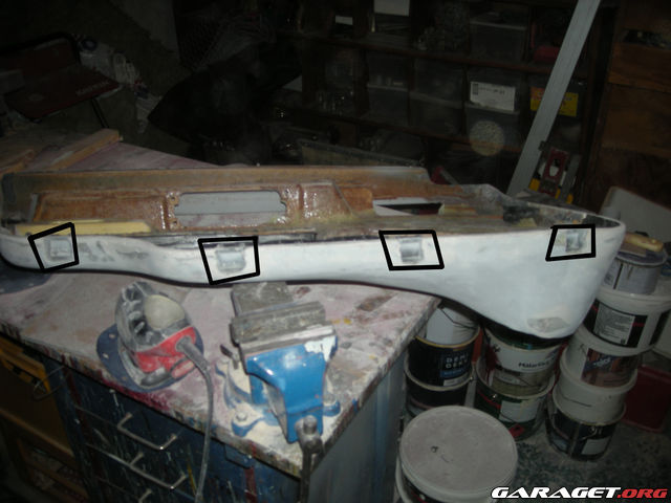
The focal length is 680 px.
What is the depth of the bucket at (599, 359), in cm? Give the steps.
Edge pixels: (566, 345), (632, 375)
Real span ~ 19.3 cm
Apparent span = sqrt((632 - 566)**2 + (375 - 345)**2) = 72 px
Depth = focal length * real span / apparent span = 680 * 19.3 / 72 = 182.3 cm
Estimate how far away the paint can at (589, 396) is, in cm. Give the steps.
Edge pixels: (559, 361), (635, 383)
Real span ~ 22.0 cm
Apparent span = sqrt((635 - 559)**2 + (383 - 361)**2) = 79 px
Depth = focal length * real span / apparent span = 680 * 22.0 / 79 = 189.4 cm
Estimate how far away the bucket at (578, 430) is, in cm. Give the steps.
Edge pixels: (546, 411), (615, 430)
Real span ~ 21.0 cm
Apparent span = sqrt((615 - 546)**2 + (430 - 411)**2) = 72 px
Depth = focal length * real span / apparent span = 680 * 21.0 / 72 = 198.3 cm
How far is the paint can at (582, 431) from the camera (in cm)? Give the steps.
Edge pixels: (547, 404), (620, 421)
Real span ~ 21.7 cm
Apparent span = sqrt((620 - 547)**2 + (421 - 404)**2) = 75 px
Depth = focal length * real span / apparent span = 680 * 21.7 / 75 = 196.7 cm
